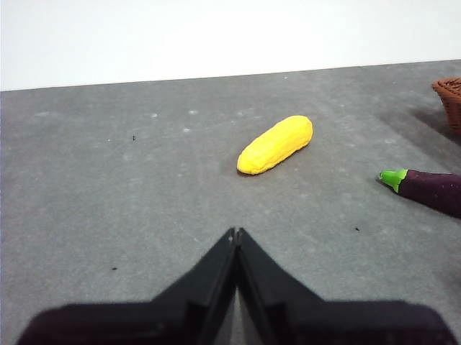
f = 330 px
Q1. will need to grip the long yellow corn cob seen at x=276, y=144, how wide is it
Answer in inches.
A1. About 1.6 in

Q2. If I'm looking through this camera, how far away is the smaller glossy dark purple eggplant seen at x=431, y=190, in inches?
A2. About 12.7 in

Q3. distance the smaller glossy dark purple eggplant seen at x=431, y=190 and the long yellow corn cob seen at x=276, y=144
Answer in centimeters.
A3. About 16.5 cm

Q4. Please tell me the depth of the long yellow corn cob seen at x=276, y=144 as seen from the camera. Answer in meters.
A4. About 0.383 m

